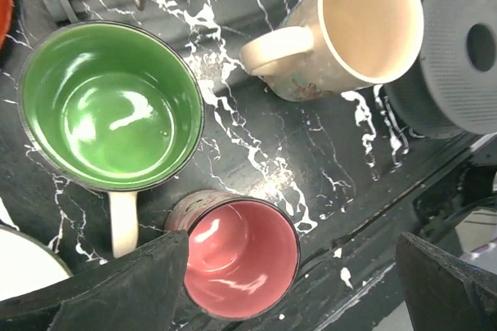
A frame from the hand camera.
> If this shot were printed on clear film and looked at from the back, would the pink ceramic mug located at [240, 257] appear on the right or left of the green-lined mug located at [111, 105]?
left
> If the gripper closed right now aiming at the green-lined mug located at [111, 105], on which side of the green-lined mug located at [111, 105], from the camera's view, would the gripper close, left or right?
right
